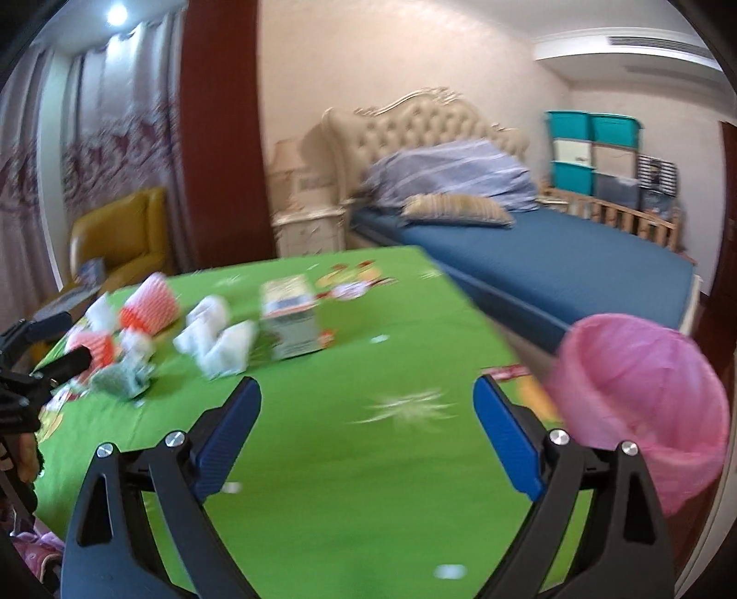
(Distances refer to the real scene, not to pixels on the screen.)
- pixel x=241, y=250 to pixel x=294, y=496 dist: 821 millimeters
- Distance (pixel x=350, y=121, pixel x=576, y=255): 1669 millimeters
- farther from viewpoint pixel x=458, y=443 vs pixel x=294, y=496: pixel x=458, y=443
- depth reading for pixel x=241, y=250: 828 millimeters
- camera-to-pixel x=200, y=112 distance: 598 millimeters
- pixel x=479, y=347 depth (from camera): 268 millimeters
